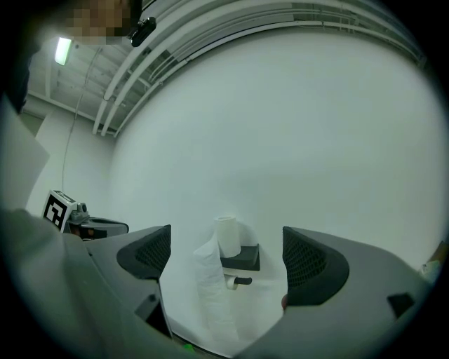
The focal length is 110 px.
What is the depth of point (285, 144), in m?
0.30
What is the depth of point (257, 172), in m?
0.32
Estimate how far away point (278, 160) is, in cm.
29.9
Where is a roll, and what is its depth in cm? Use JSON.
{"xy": [226, 235], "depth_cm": 25.8}
